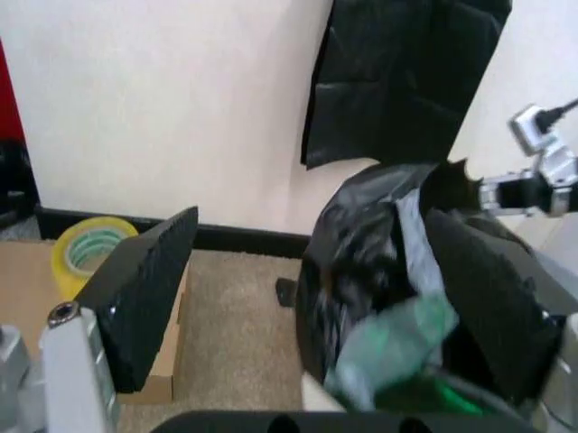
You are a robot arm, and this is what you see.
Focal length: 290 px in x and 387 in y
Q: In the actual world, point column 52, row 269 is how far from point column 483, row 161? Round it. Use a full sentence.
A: The direct distance between point column 52, row 269 and point column 483, row 161 works out to 0.84 m.
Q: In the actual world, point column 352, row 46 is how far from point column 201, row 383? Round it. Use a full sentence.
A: The direct distance between point column 352, row 46 and point column 201, row 383 works out to 0.47 m.
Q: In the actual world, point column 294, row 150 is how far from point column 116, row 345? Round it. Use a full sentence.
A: The direct distance between point column 294, row 150 and point column 116, row 345 works out to 0.52 m.
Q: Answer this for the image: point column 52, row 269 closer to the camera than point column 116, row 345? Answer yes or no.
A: no
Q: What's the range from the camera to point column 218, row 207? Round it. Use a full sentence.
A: The range from the camera to point column 218, row 207 is 0.61 m.
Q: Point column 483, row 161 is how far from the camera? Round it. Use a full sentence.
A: From the viewpoint of this photo, point column 483, row 161 is 0.66 m away.
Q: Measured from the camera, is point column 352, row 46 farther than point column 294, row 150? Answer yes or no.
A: no
